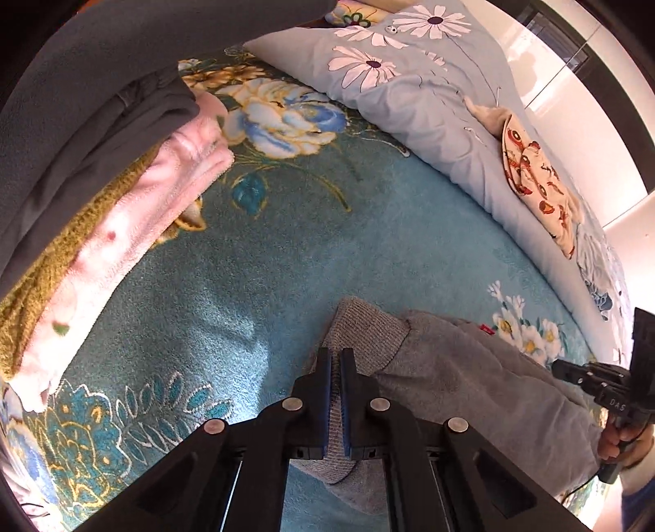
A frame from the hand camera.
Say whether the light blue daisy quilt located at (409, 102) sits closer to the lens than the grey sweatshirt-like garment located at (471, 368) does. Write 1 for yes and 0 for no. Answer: 0
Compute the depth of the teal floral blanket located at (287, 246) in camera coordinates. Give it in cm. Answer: 21.2 cm
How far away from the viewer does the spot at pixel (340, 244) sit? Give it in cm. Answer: 22.7 cm
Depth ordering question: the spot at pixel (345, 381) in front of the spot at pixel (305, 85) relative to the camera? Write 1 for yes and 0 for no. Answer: 1
